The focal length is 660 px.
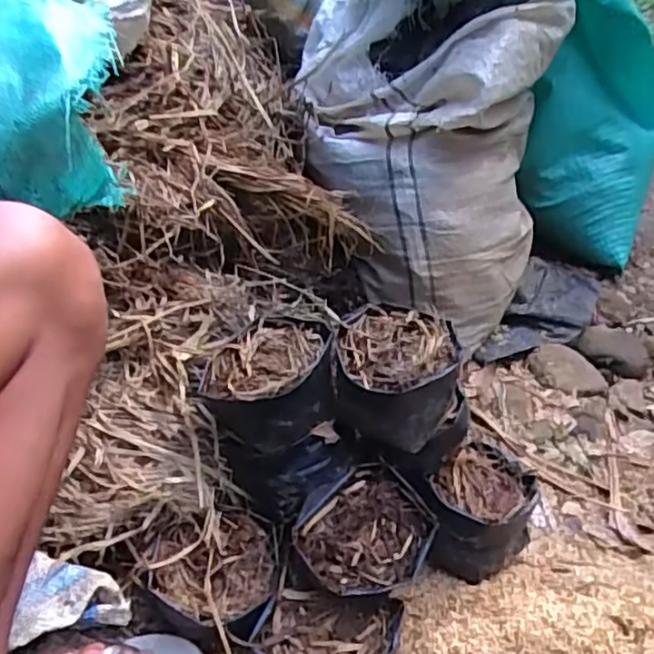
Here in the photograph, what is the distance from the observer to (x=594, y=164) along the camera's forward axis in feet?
3.306

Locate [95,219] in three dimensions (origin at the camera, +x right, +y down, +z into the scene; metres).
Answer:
(-0.231, -0.108, 0.663)

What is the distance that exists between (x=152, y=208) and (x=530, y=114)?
0.589 m

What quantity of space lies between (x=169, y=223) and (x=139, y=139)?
0.106 m

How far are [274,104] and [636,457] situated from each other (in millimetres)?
638

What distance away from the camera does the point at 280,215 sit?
761 mm

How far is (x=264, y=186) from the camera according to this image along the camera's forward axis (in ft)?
2.444

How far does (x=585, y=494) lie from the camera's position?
773mm

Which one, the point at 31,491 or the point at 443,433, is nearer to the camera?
the point at 31,491

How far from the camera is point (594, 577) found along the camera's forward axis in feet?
2.044

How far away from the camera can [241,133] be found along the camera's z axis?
78.6 centimetres

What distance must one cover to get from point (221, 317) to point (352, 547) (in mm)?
270

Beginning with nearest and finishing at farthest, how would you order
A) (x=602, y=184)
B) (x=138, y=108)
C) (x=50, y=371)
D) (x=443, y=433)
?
(x=50, y=371)
(x=443, y=433)
(x=138, y=108)
(x=602, y=184)

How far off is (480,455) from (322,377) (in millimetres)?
211

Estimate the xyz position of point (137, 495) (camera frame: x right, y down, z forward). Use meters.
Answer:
(-0.182, 0.162, 0.636)

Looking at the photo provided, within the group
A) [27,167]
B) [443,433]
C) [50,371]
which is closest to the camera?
[50,371]

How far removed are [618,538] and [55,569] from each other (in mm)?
576

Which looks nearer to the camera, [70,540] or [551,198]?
[70,540]

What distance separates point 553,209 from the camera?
40.72 inches

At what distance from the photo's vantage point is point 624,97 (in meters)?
1.020

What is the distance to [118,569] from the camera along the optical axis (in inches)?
25.66

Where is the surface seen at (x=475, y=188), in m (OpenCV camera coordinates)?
(0.191, -0.178, 0.852)

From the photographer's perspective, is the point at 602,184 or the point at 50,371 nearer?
the point at 50,371
